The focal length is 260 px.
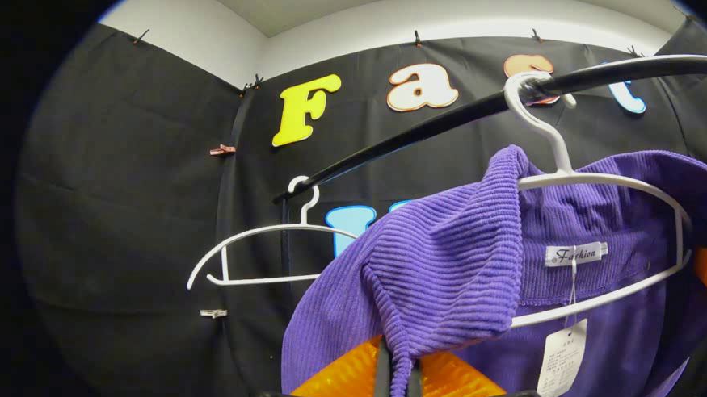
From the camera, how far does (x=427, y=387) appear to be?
7.0 centimetres

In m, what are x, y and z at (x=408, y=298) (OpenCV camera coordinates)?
(0.023, 0.051, 0.106)

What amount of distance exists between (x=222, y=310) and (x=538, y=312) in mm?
1092

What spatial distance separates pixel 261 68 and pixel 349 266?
210.4cm

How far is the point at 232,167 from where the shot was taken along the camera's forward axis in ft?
3.39

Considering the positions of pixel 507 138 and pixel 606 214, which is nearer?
pixel 606 214

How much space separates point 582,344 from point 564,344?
0.073 feet

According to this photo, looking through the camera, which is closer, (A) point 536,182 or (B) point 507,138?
(A) point 536,182

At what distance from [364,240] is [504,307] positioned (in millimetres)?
88

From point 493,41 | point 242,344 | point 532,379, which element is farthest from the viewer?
point 242,344

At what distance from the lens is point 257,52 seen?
5.725 ft

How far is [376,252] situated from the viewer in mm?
126

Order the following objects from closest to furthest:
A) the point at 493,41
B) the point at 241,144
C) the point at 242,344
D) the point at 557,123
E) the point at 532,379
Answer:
the point at 532,379, the point at 557,123, the point at 493,41, the point at 242,344, the point at 241,144

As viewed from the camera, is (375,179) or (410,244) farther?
(375,179)

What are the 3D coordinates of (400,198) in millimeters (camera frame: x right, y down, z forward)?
(133, 1, 728)

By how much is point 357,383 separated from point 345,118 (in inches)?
34.69

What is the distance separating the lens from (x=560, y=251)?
4.97 inches

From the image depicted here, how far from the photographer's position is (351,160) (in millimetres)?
326

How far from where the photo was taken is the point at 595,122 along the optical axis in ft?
1.67

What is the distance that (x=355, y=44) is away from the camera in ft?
4.35

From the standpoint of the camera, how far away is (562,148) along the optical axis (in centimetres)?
12.3

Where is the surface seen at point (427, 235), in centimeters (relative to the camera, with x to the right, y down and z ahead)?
(3.8, 2.1, 12.7)

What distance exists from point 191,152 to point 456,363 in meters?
1.12
